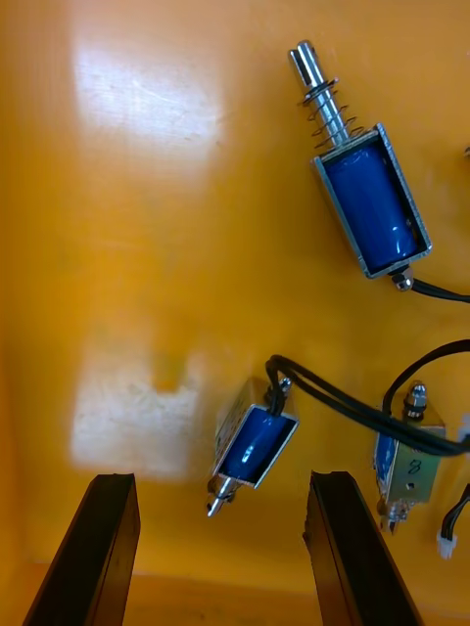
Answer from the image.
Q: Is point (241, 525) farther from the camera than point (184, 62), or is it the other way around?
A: point (241, 525)
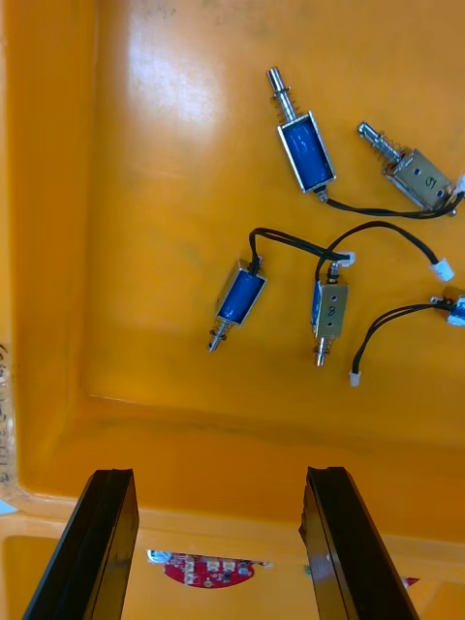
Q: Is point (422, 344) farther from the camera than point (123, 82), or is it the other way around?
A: point (422, 344)
